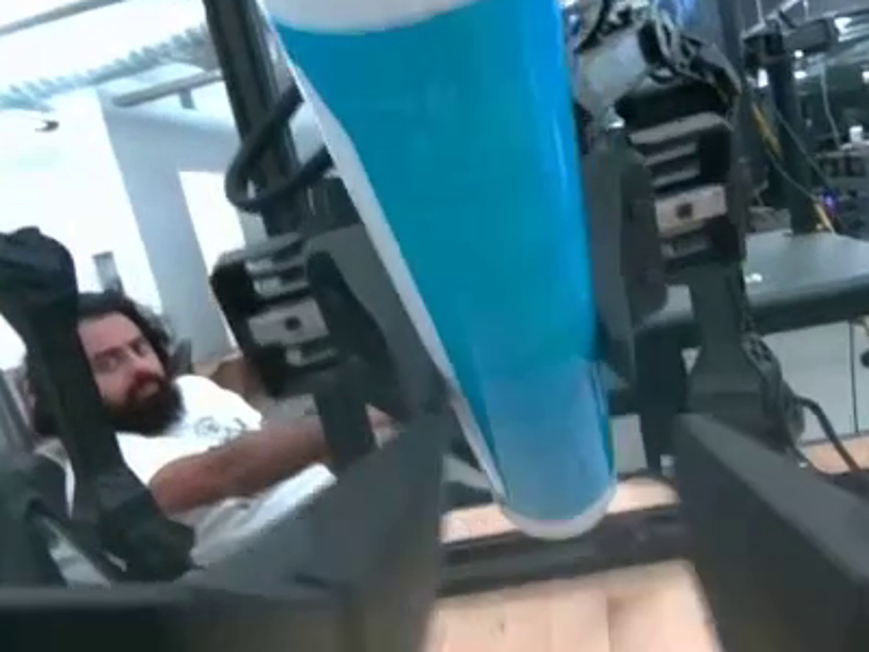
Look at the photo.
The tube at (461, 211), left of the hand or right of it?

left

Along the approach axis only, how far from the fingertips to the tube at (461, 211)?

39 mm

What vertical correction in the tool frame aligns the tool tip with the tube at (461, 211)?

up 28 mm

